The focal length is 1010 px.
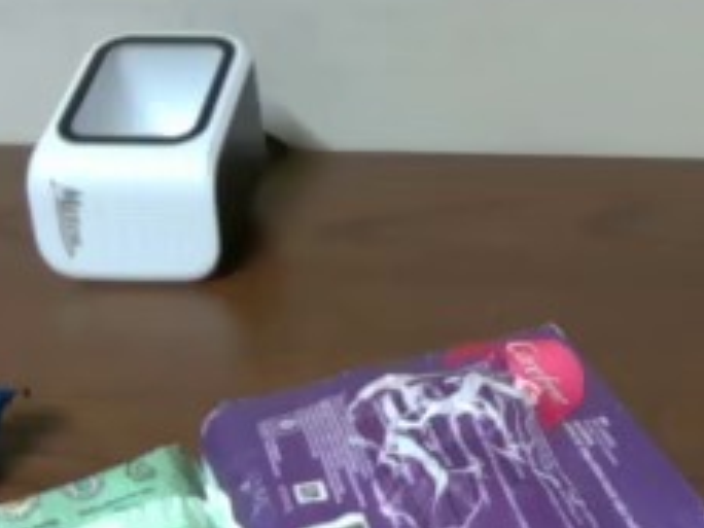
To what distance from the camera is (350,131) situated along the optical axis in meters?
0.633

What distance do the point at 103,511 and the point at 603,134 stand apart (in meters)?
0.389

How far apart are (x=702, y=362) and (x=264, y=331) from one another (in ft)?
0.633

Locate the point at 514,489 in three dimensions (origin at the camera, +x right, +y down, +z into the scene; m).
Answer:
(0.044, 0.061, 0.266)

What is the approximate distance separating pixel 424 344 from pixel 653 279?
119 millimetres

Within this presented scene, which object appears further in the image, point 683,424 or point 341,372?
point 341,372

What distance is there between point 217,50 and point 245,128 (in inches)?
1.59

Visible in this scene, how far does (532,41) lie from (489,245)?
0.461 feet

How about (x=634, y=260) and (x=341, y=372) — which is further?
(x=634, y=260)

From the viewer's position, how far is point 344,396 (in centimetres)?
30.8

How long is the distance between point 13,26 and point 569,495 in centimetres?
50.0

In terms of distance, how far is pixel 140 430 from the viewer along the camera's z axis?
0.408m

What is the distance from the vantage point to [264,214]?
0.567 meters

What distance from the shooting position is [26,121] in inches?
26.65

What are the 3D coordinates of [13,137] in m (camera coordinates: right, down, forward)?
(-0.203, -0.078, 0.685)

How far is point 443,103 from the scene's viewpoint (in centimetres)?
61.1

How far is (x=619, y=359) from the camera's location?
16.25 inches

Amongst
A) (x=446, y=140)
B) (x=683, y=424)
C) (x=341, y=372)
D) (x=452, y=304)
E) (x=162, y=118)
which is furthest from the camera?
(x=446, y=140)

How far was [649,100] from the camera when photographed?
0.579 m

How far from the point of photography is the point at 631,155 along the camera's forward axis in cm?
59.8

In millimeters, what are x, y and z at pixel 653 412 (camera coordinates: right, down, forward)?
(118, 58, 378)

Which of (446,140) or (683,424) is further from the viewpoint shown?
(446,140)

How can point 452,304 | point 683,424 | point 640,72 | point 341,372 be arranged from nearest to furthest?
point 683,424, point 341,372, point 452,304, point 640,72
